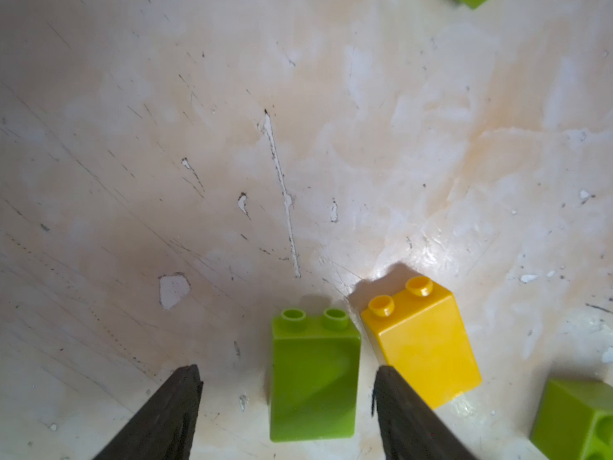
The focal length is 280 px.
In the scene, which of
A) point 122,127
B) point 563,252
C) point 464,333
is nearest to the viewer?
point 122,127

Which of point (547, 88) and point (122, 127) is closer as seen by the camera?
point (122, 127)

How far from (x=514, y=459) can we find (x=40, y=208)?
0.23 meters

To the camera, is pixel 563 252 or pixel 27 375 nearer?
pixel 27 375

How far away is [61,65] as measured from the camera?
0.08 meters

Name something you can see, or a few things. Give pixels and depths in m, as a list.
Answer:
- small green brick [315,383]: 0.100 m

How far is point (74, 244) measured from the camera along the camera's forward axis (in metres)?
0.09

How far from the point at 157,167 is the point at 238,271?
0.04 metres

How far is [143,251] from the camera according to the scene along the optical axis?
0.309 feet

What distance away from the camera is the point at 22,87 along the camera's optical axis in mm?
79

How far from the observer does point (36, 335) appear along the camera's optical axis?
9.2 centimetres

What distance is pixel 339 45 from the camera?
9.6cm

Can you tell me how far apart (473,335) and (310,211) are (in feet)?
0.29

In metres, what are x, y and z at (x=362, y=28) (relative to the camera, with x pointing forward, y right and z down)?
(0.097, 0.019, -0.065)

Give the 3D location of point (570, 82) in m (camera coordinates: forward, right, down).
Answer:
(0.116, 0.102, -0.054)

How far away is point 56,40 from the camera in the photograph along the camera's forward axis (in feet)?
0.26

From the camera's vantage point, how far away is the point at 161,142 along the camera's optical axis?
90 mm

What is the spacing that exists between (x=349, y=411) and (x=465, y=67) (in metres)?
0.13
